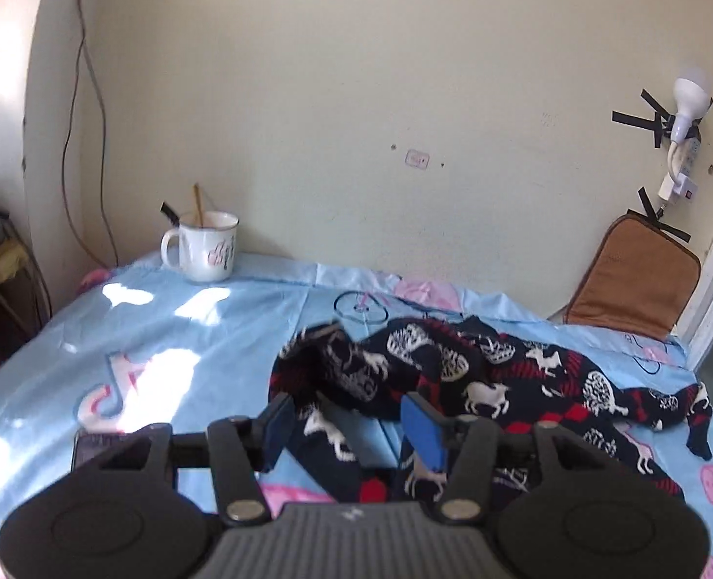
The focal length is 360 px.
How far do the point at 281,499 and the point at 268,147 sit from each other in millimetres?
459

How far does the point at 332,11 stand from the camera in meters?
0.402

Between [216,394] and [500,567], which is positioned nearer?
[500,567]

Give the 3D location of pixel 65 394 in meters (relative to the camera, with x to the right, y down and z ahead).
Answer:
(-0.281, 0.094, 0.256)

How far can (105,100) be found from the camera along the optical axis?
1.423ft

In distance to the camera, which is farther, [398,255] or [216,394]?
[398,255]

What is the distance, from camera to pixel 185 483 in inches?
8.79

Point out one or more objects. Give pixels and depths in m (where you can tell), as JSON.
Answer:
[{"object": "light blue bed sheet", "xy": [173, 352], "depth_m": 0.347}, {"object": "white mug", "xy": [205, 248], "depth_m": 0.467}, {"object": "brown cushion", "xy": [631, 280], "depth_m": 0.565}, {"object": "dark navy sweater", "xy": [491, 386]}]

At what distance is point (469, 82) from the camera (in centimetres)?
45.1

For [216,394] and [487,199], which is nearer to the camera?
[216,394]

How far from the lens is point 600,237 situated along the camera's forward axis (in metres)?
0.553

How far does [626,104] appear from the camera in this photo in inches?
17.20

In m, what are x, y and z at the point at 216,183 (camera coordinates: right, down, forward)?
(-0.217, -0.169, 0.521)

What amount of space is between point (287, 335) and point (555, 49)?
583mm

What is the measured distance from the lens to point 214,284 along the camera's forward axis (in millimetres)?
487

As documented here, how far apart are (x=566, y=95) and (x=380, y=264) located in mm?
426

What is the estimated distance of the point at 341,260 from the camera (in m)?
0.585

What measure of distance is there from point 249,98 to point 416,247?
347 millimetres
